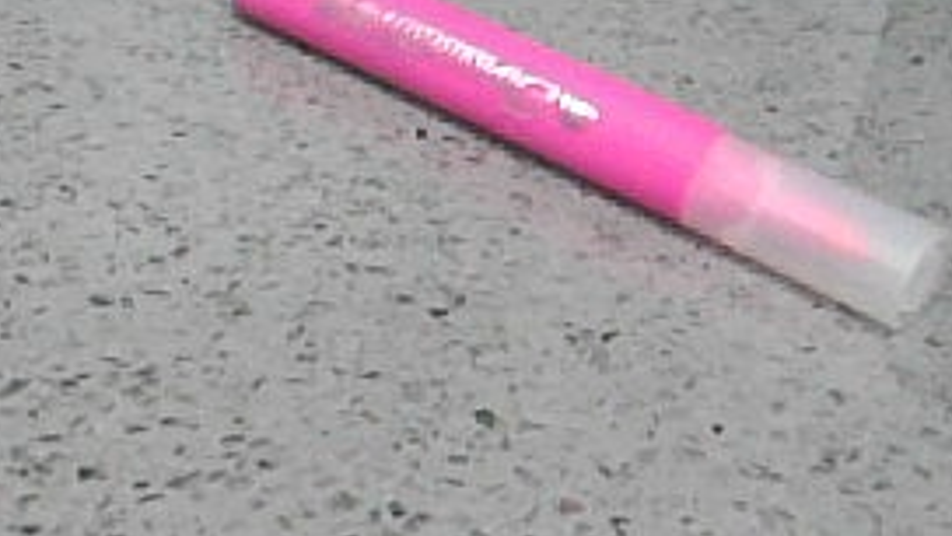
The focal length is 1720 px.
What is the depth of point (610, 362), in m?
0.23
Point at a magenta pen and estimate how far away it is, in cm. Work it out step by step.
Pixel: (568, 117)
Edge pixels: (556, 166), (600, 71)
Apparent span = sqrt((600 - 556)**2 + (166 - 71)**2) = 105 px
Actual span ~ 1.6 cm
Distance = focal length * actual span / apparent span = 1720 * 1.6 / 105 = 26.2 cm
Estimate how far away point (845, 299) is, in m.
0.24
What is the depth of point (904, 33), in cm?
31.8
